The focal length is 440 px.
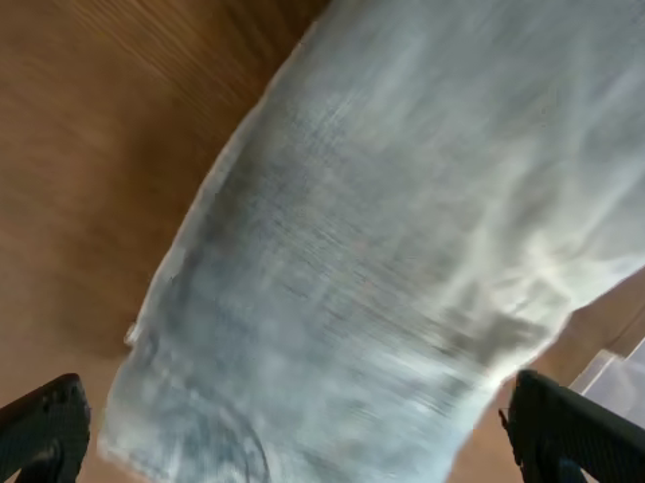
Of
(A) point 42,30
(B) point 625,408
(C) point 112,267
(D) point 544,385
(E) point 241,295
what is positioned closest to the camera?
(D) point 544,385

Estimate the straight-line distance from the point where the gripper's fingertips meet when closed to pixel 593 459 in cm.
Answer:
5.4

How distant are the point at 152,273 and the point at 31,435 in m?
0.089

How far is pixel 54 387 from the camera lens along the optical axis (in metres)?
0.082

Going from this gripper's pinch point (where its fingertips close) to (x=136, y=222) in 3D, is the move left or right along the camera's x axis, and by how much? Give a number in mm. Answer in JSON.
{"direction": "left", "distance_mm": 60}

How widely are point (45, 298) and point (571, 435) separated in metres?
0.154

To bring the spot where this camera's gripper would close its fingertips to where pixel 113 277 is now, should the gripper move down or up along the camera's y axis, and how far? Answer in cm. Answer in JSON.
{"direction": "up", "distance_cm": 2.1}

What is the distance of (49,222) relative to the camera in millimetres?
138

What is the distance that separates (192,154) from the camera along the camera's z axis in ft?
0.499

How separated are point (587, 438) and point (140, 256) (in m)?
0.139

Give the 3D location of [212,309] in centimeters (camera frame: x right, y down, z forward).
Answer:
(-4.3, 2.7, 17.0)

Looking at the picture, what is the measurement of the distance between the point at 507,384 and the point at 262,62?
0.242m

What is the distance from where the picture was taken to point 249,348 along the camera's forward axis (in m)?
0.183

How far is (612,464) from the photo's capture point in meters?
0.068

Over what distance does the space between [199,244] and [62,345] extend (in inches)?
2.37

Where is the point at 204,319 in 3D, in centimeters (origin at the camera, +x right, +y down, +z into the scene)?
(-4.6, 3.1, 16.9)

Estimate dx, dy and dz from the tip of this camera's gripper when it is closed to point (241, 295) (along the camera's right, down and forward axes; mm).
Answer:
(-27, -12, 78)

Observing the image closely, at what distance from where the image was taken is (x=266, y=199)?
166mm

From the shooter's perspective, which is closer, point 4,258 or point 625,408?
point 4,258

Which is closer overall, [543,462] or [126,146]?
[543,462]

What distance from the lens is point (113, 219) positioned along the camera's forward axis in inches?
5.76

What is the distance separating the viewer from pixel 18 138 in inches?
5.01

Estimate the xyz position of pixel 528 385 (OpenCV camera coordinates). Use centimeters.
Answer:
(4.2, 3.0, 9.1)

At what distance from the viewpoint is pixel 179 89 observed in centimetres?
14.4

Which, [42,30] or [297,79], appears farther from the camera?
[297,79]

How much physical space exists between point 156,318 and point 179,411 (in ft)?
0.147

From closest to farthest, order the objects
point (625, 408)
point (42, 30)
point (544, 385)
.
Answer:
point (544, 385) < point (42, 30) < point (625, 408)
